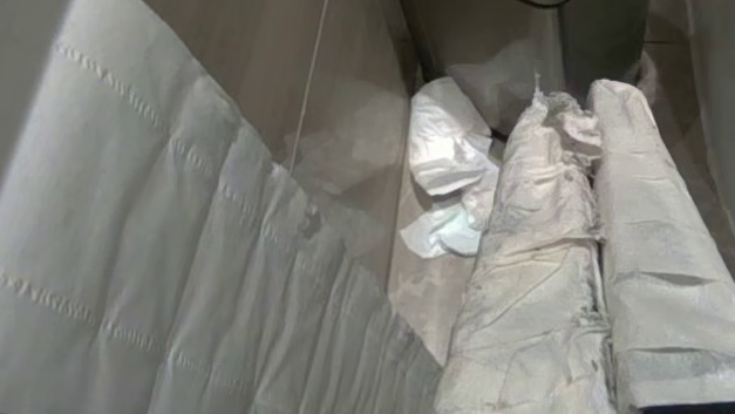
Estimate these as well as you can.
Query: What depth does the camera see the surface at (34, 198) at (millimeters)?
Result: Seen from the camera, the surface at (34, 198) lies at a depth of 184 millimeters.
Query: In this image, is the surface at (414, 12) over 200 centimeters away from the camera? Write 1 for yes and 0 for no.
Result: 0
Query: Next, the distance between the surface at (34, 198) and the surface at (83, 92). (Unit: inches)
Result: The segment joining the surface at (34, 198) and the surface at (83, 92) has a length of 1.2 inches.
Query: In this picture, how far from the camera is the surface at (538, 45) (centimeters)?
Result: Measured from the camera, the surface at (538, 45) is 62.8 centimeters away.
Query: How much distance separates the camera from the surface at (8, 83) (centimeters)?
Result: The distance between the lens and the surface at (8, 83) is 18.5 centimeters.
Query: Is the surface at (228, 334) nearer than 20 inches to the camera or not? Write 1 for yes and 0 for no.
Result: 1
